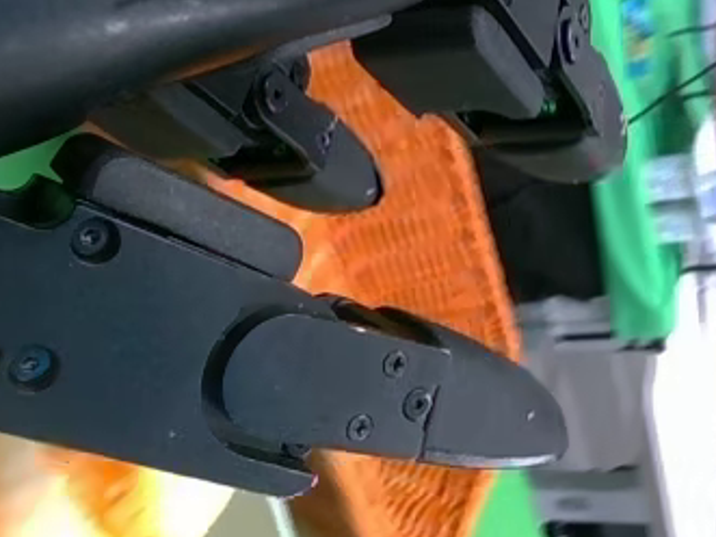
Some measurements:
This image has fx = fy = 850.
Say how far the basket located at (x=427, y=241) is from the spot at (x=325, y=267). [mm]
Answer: 58 millimeters
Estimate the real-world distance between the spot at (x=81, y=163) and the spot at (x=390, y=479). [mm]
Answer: 371 millimeters
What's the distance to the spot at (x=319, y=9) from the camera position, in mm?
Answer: 82 millimeters
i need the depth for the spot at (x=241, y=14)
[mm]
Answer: 76 millimeters
